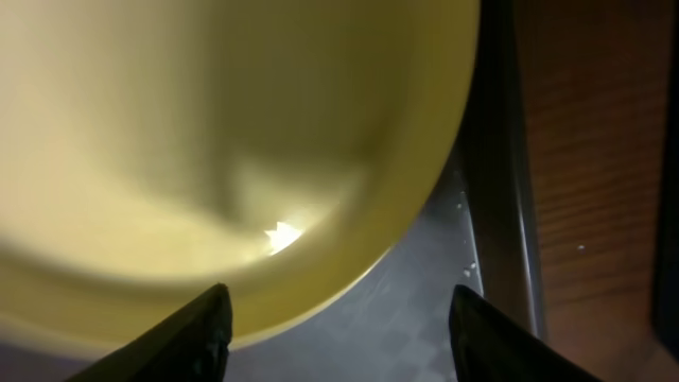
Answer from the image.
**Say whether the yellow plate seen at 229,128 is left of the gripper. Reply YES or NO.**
YES.

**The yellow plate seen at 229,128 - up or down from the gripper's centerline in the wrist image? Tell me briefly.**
Up, in the image.

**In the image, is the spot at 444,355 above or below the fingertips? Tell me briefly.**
In the image, the spot at 444,355 is below the fingertips.

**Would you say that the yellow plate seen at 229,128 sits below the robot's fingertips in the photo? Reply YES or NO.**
NO.

